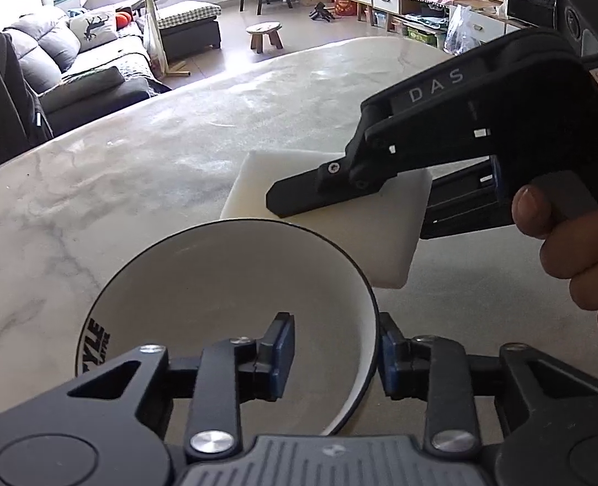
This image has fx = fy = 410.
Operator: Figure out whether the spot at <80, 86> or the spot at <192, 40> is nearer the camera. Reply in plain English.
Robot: The spot at <80, 86>, it seems.
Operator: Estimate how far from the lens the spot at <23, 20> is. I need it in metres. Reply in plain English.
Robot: Around 1.885 m.
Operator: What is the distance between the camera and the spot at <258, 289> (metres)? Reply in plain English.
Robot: Roughly 0.176 m.
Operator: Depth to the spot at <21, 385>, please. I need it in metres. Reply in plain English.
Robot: 0.201 m from the camera.
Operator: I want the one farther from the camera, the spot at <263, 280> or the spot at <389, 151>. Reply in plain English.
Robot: I'd go with the spot at <263, 280>.
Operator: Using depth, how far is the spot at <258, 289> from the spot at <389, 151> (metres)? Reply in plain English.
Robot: I'd say 0.080 m.
